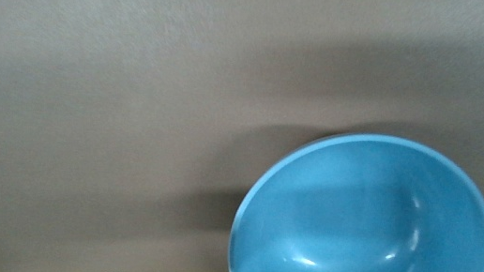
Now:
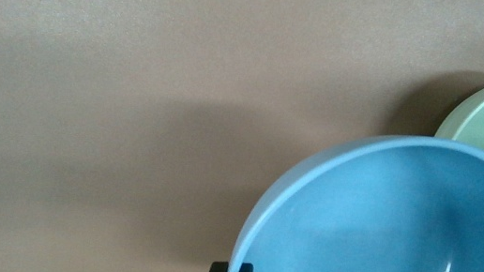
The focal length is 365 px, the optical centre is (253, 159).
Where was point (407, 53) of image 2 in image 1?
out of view
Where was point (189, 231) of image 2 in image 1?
out of view
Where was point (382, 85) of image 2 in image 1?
out of view
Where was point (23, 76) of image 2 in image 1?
[350, 96]
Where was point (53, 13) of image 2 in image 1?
[396, 14]
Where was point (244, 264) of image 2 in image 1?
on the gripper
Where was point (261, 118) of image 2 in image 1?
out of view
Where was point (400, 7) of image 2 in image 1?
out of view
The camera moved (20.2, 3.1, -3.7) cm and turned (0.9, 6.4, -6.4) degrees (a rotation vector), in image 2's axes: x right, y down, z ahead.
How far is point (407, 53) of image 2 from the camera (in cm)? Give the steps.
Match in image 1: out of view, so can't triangulate
Depth ≈ 26.5 cm
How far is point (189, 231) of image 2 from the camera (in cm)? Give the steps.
Match in image 1: out of view, so can't triangulate
Depth ≈ 29.9 cm
